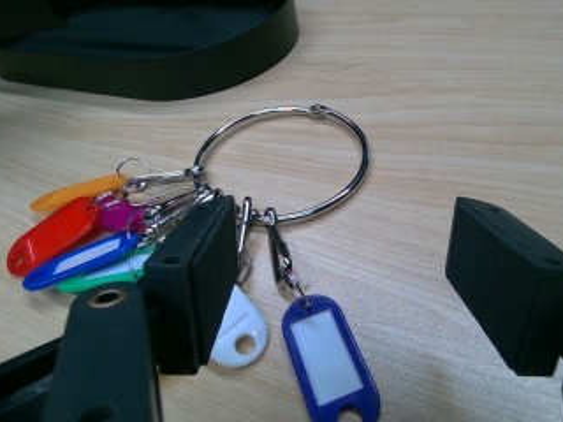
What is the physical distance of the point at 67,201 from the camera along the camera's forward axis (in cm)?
19.3

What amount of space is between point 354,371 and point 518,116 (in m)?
0.153

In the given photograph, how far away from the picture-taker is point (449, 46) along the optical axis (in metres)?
0.240

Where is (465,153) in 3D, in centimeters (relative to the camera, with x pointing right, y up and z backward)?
(8.7, 2.7, -17.3)

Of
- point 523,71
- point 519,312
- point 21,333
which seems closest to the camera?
point 519,312

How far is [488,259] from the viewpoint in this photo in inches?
3.10

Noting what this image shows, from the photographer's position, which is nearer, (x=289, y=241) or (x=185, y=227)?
(x=185, y=227)

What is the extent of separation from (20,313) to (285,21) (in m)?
0.222

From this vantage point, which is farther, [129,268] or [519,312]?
[129,268]

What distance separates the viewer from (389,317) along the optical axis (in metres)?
0.129

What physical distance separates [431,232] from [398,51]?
152 mm

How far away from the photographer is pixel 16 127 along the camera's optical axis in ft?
0.890

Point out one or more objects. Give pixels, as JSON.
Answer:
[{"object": "key ring", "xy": [284, 162]}]

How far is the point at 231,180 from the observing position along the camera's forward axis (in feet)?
0.630

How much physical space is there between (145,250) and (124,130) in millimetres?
110

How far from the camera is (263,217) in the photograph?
16.3cm

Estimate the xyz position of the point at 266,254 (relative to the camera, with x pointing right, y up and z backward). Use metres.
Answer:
(-0.006, -0.017, -0.156)

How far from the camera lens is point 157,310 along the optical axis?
2.77 inches
